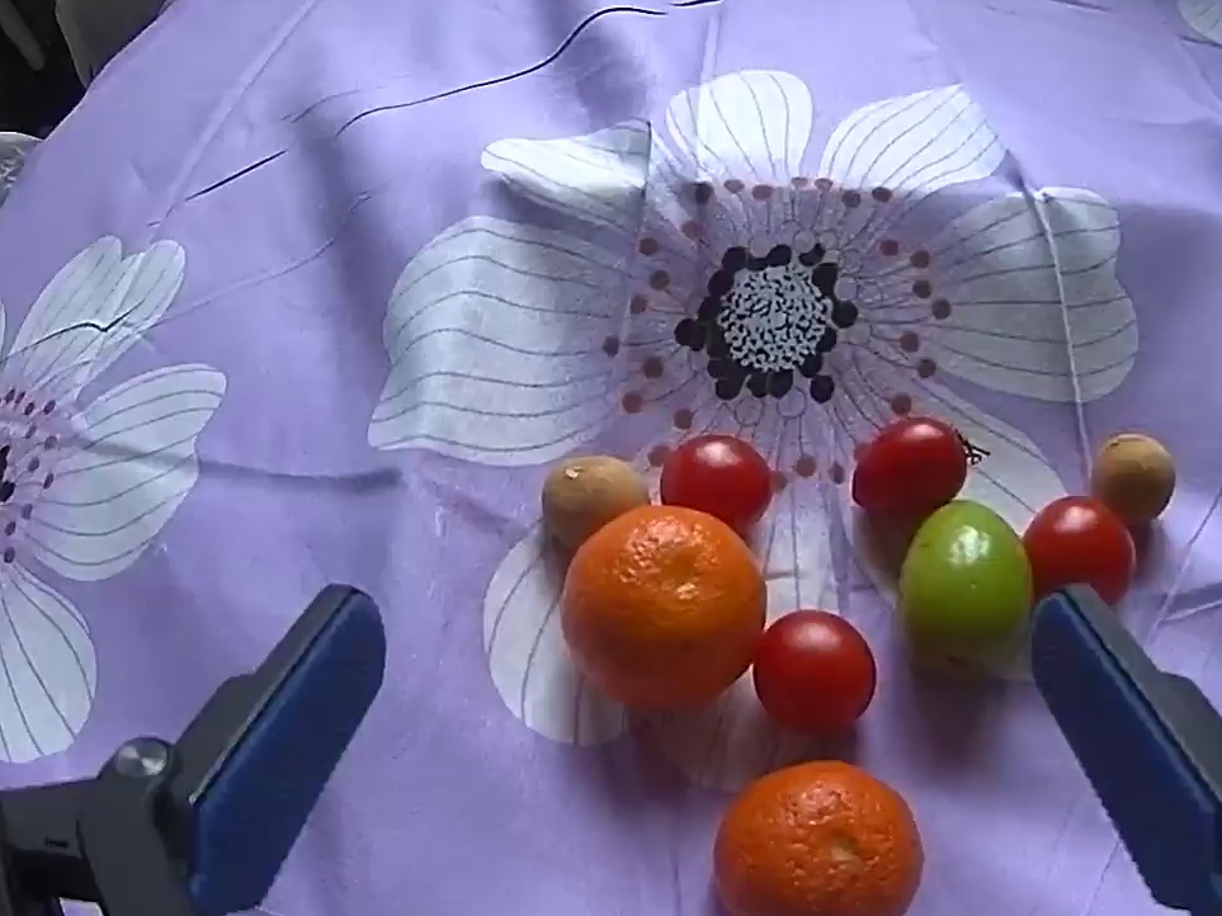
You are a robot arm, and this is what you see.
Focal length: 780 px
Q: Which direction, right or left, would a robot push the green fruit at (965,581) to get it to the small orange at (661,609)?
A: Left.
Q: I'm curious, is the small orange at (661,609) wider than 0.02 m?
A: Yes.
